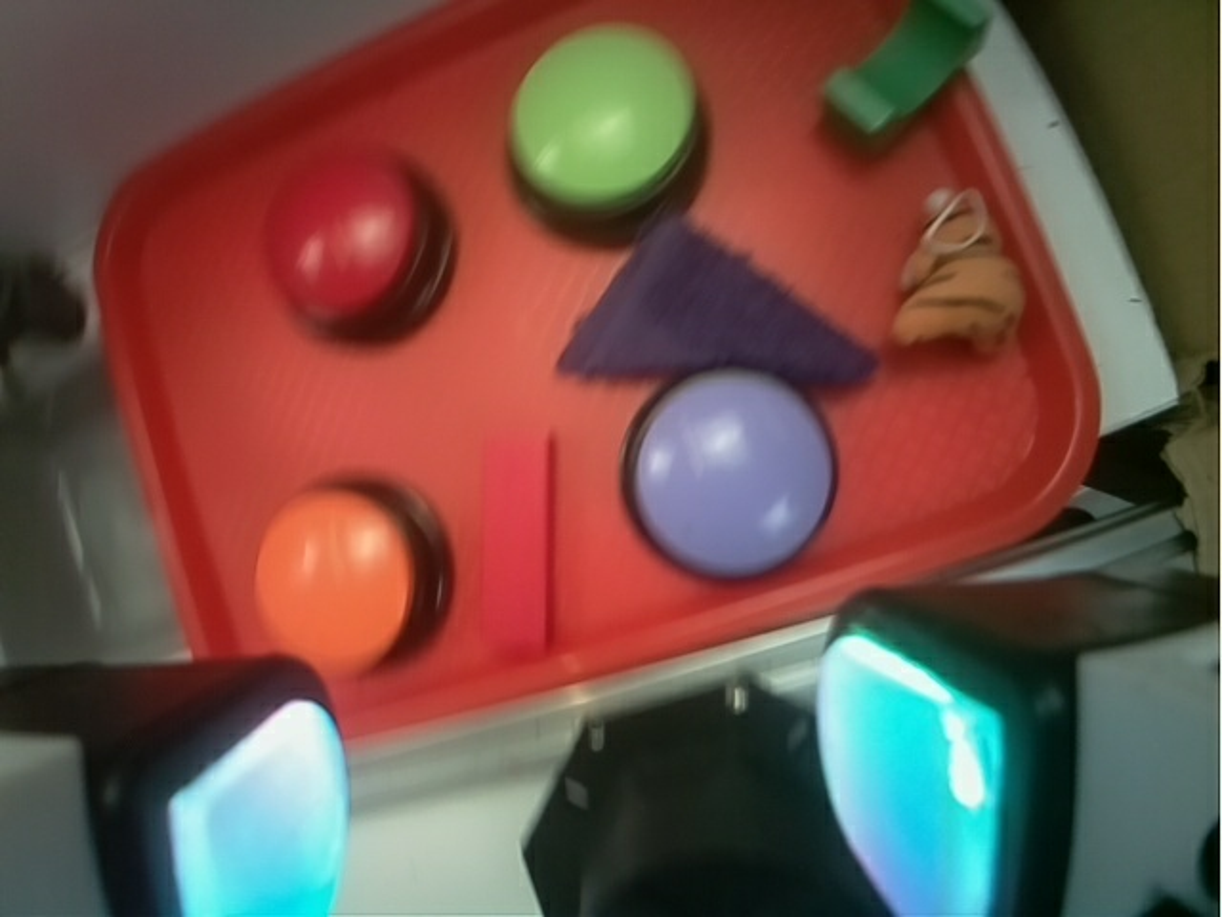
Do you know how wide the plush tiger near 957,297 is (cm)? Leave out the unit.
4.0
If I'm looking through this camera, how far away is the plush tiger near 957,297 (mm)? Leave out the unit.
213
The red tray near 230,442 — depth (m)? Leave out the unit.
0.302
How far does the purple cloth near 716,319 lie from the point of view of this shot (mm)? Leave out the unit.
250
